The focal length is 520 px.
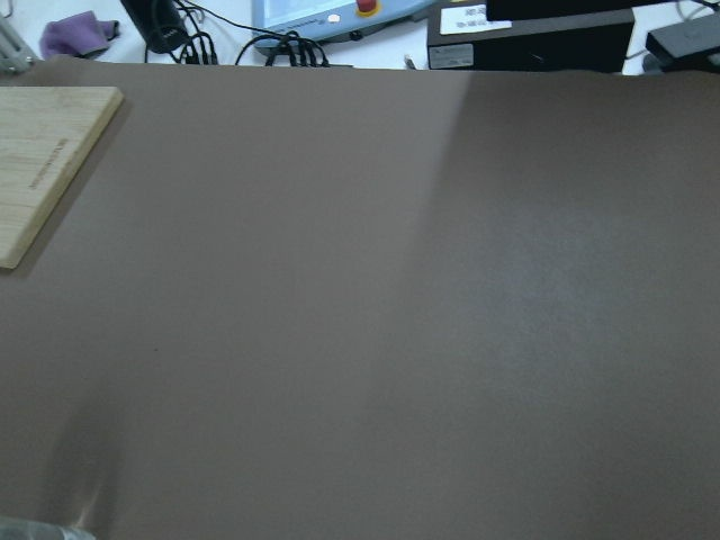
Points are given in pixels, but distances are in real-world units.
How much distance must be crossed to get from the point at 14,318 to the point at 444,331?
1.284 ft

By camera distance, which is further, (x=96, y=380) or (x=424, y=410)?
(x=96, y=380)

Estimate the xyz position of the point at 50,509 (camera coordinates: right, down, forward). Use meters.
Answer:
(-0.227, 0.175, 0.377)

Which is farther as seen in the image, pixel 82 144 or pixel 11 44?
pixel 11 44

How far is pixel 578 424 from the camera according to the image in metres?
0.333

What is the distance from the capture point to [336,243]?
0.445 meters

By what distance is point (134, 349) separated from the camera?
43.2cm

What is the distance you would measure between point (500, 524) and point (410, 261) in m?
0.198

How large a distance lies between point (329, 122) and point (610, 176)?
0.871ft

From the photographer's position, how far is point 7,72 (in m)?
0.691

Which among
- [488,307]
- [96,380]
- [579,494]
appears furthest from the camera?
[96,380]

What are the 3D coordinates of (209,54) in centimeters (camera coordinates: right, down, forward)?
(-23.2, -32.8, 79.7)

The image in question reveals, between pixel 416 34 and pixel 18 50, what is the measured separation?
20.55 inches

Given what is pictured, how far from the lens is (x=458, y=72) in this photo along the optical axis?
20.59 inches

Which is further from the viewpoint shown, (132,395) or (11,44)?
(11,44)

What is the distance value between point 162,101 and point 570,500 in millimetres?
560

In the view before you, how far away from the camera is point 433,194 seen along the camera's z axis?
1.479 ft

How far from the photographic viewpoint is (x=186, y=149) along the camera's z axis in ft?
1.793

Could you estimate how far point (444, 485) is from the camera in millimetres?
331

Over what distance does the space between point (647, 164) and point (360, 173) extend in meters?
0.240

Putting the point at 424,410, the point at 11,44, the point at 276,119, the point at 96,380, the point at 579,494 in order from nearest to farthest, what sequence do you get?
the point at 579,494 → the point at 424,410 → the point at 96,380 → the point at 276,119 → the point at 11,44

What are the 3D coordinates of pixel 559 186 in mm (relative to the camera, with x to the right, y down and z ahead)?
(163, -68, 428)

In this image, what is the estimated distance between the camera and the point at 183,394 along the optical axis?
1.318 ft
